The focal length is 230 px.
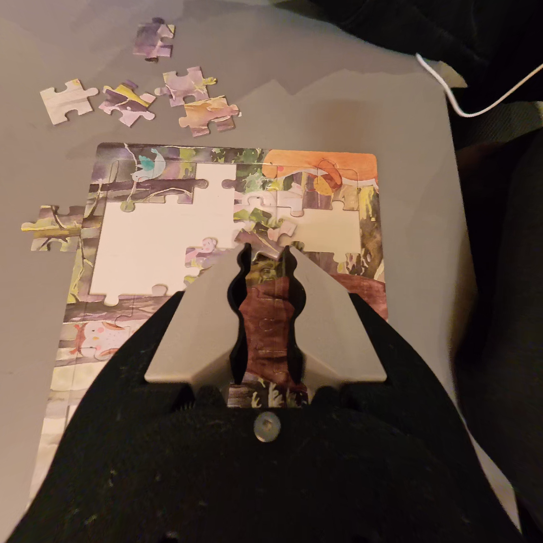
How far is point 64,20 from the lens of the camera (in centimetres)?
19.8

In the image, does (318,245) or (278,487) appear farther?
(318,245)

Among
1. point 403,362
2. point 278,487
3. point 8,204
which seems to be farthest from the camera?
point 8,204

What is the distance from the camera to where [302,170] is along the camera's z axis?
0.583 ft

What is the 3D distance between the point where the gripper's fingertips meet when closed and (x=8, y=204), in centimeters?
19.3

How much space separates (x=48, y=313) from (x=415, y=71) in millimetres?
344

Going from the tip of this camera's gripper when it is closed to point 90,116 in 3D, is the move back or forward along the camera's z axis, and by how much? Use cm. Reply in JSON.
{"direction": "forward", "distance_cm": 2.8}

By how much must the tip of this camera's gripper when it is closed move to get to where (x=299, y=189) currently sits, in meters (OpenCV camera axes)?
(0.022, -0.048, 0.022)

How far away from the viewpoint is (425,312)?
0.16 meters

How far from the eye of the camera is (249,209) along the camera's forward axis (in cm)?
17.0

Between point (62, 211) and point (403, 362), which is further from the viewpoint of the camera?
point (62, 211)

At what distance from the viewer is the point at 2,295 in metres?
0.15

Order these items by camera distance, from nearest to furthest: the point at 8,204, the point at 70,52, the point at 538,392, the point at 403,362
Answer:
the point at 403,362 < the point at 538,392 < the point at 8,204 < the point at 70,52

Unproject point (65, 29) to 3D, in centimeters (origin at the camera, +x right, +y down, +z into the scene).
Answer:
(-17.7, -20.8, 19.6)

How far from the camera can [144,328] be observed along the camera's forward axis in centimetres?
7.9

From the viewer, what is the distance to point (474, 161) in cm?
19.8

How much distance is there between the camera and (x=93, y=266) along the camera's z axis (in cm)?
15.8

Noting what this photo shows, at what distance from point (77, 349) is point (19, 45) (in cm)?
25.9

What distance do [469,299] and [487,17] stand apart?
0.23m

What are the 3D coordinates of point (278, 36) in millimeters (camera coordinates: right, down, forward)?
(6, -209, 202)

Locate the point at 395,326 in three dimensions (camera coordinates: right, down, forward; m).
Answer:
(0.086, 0.038, 0.157)

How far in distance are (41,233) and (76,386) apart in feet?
0.35

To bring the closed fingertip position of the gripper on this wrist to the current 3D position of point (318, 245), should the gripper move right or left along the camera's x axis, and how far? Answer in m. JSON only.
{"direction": "right", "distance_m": 0.035}

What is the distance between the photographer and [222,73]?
0.19m

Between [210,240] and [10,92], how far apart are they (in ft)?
0.67

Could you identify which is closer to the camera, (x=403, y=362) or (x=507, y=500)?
(x=403, y=362)

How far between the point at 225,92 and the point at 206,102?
1.9cm
